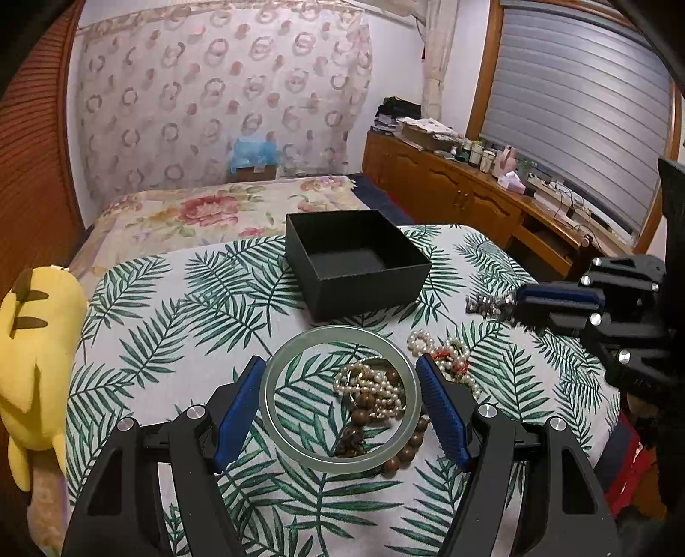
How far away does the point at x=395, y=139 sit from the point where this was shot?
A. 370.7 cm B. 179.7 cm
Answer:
B
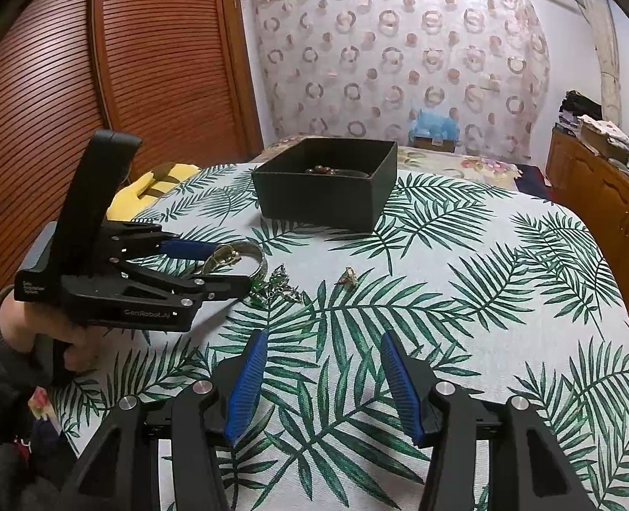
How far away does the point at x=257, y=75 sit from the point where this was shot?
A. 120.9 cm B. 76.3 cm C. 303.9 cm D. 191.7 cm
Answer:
D
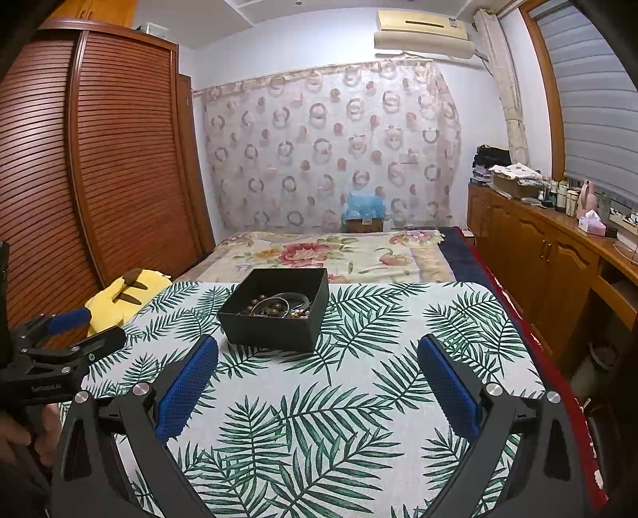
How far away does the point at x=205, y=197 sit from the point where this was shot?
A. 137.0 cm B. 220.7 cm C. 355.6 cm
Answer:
B
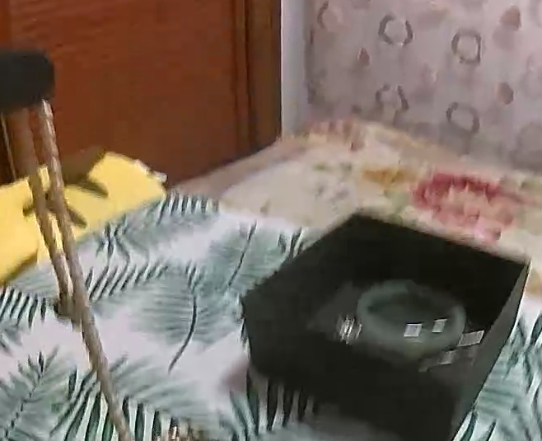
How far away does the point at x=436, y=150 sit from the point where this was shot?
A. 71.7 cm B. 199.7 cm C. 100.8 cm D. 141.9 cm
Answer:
D
